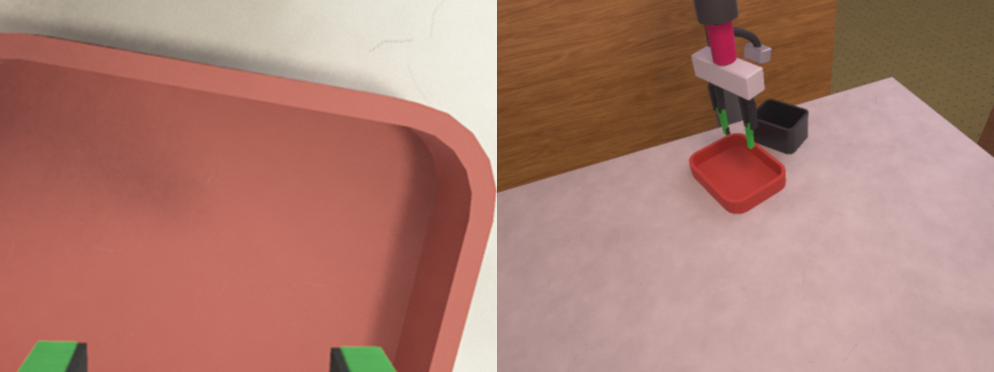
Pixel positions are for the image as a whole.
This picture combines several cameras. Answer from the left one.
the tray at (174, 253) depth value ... 24.1 cm.
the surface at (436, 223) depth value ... 23.8 cm.
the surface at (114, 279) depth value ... 24.1 cm.
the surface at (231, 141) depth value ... 23.4 cm.
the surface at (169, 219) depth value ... 23.8 cm.
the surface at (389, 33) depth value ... 23.3 cm.
